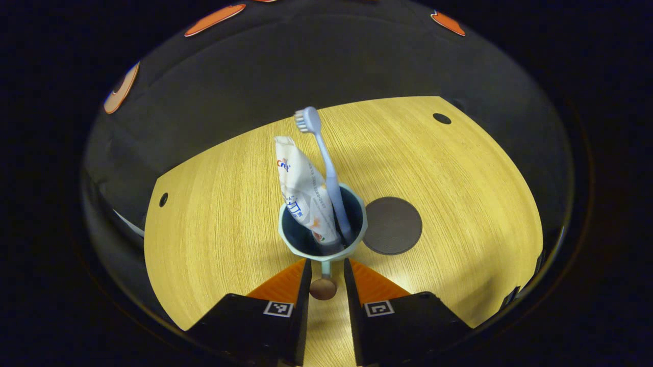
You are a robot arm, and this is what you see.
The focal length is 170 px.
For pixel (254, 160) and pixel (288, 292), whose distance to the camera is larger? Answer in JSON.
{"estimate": "pixel (254, 160)"}

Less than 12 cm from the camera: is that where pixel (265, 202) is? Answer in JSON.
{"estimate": false}

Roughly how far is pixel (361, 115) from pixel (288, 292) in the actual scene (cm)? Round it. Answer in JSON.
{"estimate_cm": 42}

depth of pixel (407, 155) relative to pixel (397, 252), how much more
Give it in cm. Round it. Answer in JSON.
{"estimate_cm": 9}

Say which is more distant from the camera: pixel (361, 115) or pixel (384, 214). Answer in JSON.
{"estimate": "pixel (361, 115)"}

